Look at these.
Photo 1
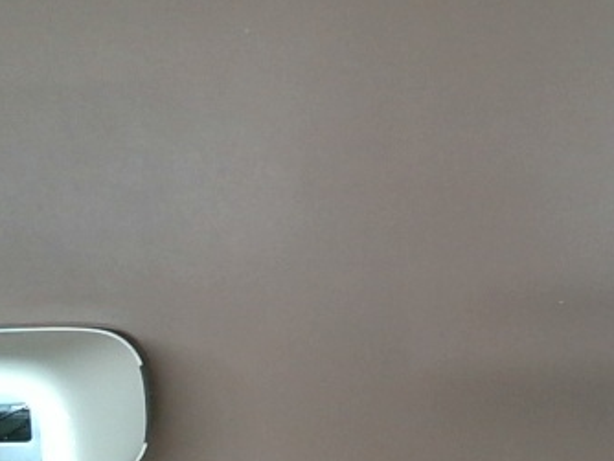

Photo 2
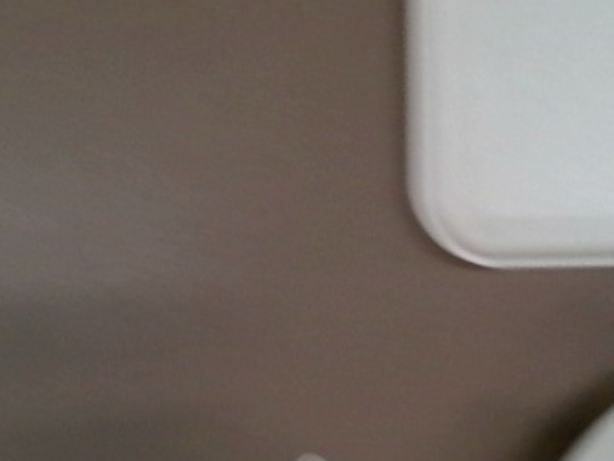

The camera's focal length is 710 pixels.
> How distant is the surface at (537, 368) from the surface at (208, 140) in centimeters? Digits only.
16
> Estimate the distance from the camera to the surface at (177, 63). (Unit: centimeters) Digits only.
30
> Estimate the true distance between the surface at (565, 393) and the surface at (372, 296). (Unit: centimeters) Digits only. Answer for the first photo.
19
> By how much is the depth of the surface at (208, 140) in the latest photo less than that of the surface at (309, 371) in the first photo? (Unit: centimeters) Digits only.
33
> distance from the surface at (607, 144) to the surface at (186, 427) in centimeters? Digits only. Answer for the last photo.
20
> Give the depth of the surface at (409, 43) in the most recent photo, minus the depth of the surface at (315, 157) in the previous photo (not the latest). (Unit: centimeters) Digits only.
-34
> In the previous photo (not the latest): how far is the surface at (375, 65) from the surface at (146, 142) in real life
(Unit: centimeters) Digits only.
21
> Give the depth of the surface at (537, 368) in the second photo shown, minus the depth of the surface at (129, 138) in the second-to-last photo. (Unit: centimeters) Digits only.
-36
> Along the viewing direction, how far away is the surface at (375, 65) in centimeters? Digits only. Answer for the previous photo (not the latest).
62
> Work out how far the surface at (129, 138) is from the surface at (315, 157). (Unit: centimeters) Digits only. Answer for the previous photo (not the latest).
16
